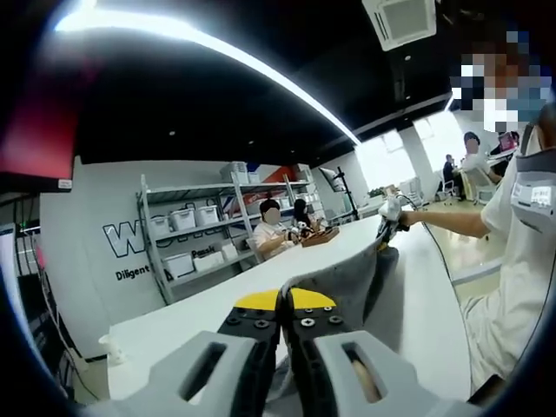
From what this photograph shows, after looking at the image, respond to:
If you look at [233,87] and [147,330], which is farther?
[233,87]

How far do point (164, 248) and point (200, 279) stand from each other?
72.5cm

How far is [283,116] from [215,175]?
72.07 inches

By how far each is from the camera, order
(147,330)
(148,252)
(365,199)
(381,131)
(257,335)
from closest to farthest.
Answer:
(257,335) < (147,330) < (148,252) < (365,199) < (381,131)

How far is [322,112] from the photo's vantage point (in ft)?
9.63

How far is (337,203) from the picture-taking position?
5944 millimetres

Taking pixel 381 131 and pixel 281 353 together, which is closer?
pixel 281 353

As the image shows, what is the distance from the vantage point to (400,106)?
12.686 ft

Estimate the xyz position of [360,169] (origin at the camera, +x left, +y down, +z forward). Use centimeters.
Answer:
(-274.8, -132.0, 579.4)

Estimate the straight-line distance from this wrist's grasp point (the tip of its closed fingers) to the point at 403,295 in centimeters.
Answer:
42.3

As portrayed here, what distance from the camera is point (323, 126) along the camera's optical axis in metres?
4.39

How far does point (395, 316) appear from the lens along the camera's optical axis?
291 mm

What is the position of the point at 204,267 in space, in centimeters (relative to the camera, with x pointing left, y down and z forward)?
(103.7, 79.9, 225.2)

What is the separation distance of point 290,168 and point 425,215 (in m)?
5.46

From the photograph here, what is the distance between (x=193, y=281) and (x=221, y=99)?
280.1cm

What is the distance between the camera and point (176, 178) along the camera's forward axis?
2.78 metres

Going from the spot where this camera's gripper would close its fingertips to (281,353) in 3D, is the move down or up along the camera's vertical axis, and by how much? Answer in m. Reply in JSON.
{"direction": "down", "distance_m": 0.265}

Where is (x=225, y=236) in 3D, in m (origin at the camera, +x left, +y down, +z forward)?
(1.012, 0.519, 3.219)

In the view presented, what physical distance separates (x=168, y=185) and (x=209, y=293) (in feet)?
7.86

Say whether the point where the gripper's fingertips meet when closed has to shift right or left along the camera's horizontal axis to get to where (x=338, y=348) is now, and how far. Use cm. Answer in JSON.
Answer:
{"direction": "right", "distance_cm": 2.3}

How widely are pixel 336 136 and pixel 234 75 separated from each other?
4133mm

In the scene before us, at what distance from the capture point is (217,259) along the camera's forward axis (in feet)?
8.29

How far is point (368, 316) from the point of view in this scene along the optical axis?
0.34 m

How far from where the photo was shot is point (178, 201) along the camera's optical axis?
8.720 feet

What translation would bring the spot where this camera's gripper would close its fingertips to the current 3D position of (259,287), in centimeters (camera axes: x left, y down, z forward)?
(10.3, 33.7, 70.6)

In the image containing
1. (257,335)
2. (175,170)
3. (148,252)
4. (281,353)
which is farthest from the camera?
(175,170)

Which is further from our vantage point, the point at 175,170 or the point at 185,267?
the point at 175,170
